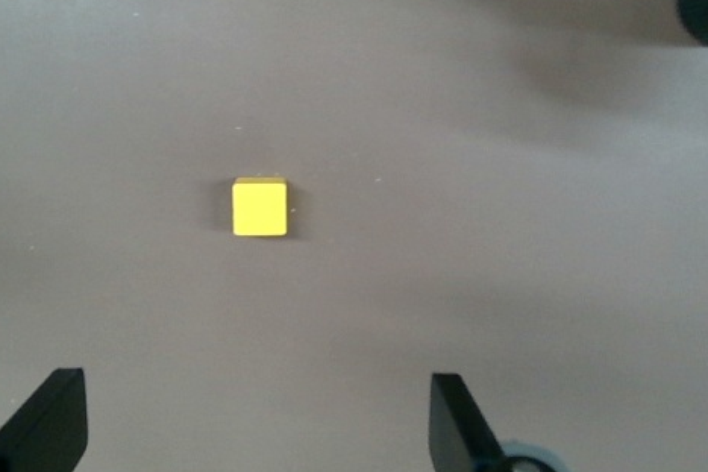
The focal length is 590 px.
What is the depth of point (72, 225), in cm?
60.3
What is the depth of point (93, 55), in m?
0.583
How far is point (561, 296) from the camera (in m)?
0.619
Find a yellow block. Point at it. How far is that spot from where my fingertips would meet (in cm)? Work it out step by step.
Where the fingertips would meet: pixel (263, 387), depth ≈ 16.4 cm
Yellow block: pixel (260, 198), depth ≈ 55.3 cm
Ahead = object depth − fingertip depth = 55.3 − 16.4 = 38.9 cm
Right of the fingertips ≈ -2.9 cm
Down from the fingertips ≈ -3.7 cm
Straight-line distance = √(ahead² + right² + down²) = √(38.9² + (-2.9)² + (-3.7)²) = 39.2 cm
